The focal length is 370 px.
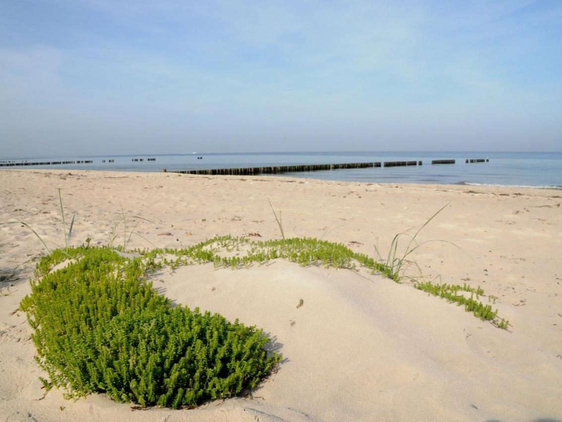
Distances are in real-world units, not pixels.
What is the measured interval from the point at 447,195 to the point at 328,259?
13914 millimetres

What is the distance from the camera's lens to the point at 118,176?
985 inches

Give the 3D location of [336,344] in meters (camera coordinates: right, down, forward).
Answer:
(0.52, 1.27, 3.55)

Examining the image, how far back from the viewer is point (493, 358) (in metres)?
3.70

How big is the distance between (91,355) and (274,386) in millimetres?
1423

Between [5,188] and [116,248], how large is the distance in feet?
44.1

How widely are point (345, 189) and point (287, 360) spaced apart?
16.4 metres

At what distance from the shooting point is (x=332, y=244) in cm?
586

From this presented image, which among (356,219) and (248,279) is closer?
(248,279)

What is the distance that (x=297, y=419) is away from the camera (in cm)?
260

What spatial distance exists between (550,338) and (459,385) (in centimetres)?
207

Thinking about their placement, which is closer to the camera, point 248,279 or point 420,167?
point 248,279

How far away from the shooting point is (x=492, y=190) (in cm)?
2102

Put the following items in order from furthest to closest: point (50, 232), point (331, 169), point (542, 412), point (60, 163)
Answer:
point (60, 163), point (331, 169), point (50, 232), point (542, 412)

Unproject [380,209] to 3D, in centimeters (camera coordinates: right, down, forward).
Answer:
(345, -4, 1290)

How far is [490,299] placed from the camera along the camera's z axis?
5.26 m

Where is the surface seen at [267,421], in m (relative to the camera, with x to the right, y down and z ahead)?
(-0.09, 1.39, 2.48)

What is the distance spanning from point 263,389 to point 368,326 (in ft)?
4.35

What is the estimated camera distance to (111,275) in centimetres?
429

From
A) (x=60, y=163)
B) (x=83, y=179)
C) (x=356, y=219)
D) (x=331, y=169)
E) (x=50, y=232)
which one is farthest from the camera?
(x=60, y=163)

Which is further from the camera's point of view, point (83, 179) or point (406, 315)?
point (83, 179)

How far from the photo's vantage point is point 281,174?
43284 mm

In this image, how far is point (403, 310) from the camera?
4.39m
